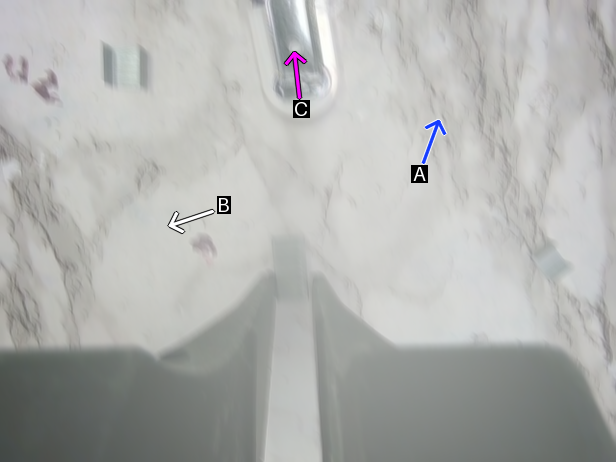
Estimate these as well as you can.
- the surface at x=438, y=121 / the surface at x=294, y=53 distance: 5.9 cm
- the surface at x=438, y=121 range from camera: 14.3 cm
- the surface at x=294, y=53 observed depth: 13.1 cm
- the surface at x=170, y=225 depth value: 14.7 cm
